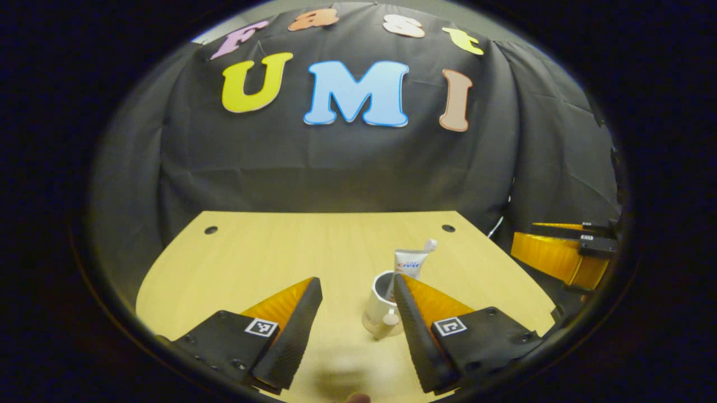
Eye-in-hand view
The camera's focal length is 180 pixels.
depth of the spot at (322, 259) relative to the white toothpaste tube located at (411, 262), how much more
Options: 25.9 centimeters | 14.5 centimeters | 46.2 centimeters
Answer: 25.9 centimeters
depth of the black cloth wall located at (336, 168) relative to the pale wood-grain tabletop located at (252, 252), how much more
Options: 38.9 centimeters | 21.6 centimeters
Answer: 21.6 centimeters
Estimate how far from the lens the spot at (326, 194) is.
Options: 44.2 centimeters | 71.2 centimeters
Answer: 71.2 centimeters
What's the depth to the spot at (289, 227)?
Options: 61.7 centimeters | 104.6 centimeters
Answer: 61.7 centimeters
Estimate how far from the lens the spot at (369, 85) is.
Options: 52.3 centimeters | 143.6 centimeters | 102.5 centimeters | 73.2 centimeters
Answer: 52.3 centimeters
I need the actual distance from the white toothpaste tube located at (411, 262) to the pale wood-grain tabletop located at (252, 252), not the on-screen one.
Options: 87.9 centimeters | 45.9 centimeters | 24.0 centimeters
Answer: 45.9 centimeters
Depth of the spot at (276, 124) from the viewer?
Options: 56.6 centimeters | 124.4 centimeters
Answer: 56.6 centimeters
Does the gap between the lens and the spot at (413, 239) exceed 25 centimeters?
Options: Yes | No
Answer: Yes
